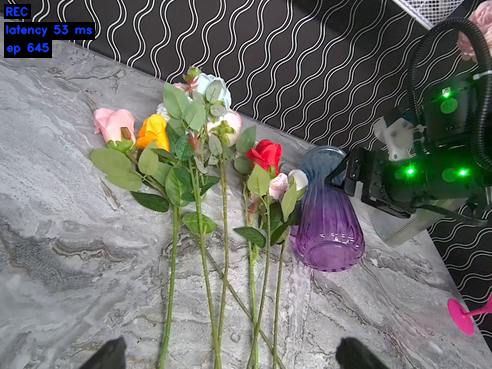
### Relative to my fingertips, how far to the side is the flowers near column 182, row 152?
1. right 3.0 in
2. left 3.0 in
2.

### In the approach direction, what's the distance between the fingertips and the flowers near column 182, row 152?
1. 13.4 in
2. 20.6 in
1.

